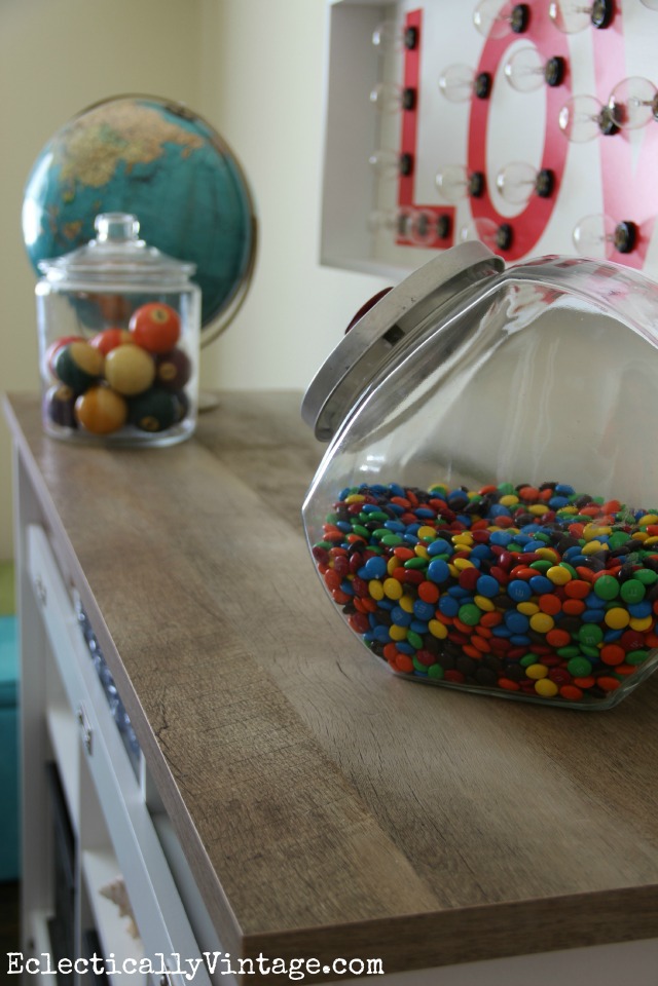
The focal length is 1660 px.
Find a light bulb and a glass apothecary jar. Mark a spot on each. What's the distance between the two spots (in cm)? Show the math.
Light bulb: pixel (533, 70), depth ~ 150.1 cm
Glass apothecary jar: pixel (118, 340), depth ~ 173.6 cm
Offset across the image ~ 46.2 cm
Depth offset = 173.6 - 150.1 = 23.5 cm
Distance = sqrt(offset across the image**2 + depth offset**2) = sqrt(46.2**2 + 23.5**2) = 51.8 cm
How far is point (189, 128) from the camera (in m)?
2.04
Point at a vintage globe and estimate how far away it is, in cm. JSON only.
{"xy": [150, 190], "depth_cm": 198.1}
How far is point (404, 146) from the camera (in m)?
1.82
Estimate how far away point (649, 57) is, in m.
1.34
